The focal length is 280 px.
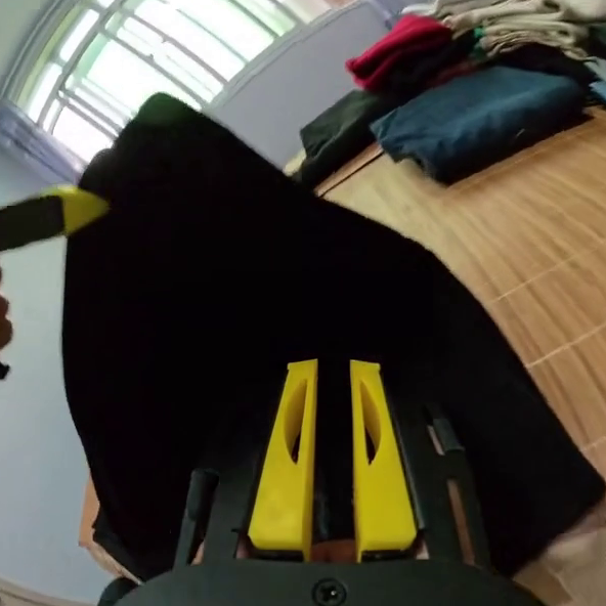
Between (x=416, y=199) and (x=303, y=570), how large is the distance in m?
0.548

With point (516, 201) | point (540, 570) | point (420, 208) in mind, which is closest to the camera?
point (540, 570)

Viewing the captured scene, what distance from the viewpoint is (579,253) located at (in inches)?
8.06

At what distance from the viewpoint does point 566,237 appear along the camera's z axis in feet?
0.742

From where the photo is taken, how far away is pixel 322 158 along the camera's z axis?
893mm

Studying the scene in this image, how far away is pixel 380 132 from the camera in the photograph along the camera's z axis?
2.019 feet

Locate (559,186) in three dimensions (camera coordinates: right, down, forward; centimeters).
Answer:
(32.3, -18.1, 27.4)

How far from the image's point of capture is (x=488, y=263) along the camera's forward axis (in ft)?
0.938

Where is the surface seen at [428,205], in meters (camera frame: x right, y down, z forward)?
(0.203, -0.174, 0.449)

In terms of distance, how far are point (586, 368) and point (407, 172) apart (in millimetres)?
542

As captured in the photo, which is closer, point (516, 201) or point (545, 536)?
point (545, 536)

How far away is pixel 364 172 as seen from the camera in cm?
74.0

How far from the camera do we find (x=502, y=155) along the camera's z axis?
389mm

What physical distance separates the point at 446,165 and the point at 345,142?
52.5 centimetres

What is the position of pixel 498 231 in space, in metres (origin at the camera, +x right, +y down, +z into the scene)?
(0.235, -0.102, 0.305)

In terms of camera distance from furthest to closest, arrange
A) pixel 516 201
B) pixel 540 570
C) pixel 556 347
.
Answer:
pixel 516 201 > pixel 556 347 > pixel 540 570

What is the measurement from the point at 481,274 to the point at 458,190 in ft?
0.690

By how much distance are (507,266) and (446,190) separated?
0.230 m

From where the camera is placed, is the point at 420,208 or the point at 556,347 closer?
the point at 556,347

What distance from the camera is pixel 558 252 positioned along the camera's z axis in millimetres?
225

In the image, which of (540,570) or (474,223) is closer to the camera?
(540,570)

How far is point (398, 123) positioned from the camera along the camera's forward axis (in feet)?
1.956

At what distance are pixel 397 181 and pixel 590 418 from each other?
0.566m
